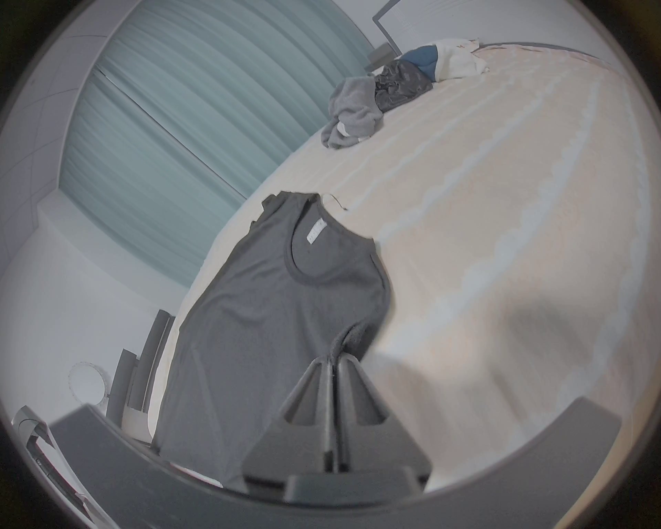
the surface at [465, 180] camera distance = 12 centimeters
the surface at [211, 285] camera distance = 44 centimeters
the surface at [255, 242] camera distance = 36 centimeters
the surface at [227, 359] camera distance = 20 centimeters
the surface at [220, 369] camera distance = 20 centimeters
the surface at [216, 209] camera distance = 151 centimeters
